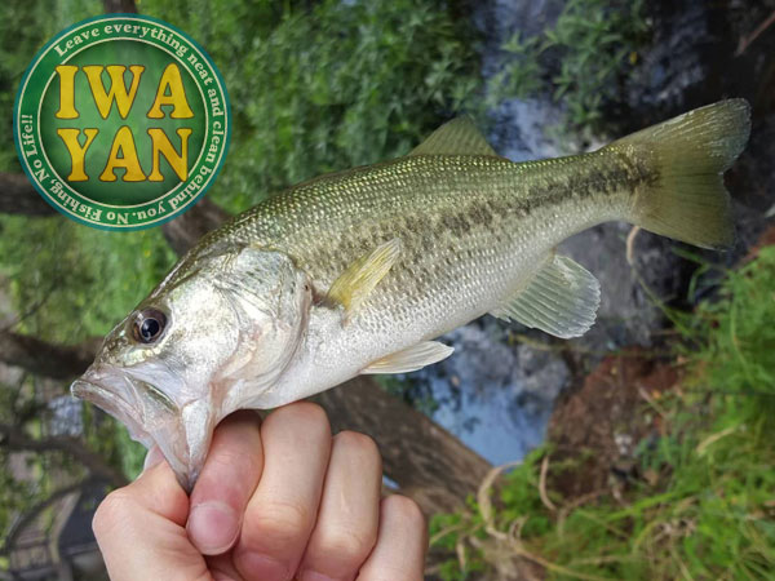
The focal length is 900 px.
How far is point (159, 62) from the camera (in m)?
0.41
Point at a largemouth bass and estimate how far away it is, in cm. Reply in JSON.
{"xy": [393, 270], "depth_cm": 28.2}
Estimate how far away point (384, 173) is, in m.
0.29
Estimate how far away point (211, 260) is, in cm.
26.8
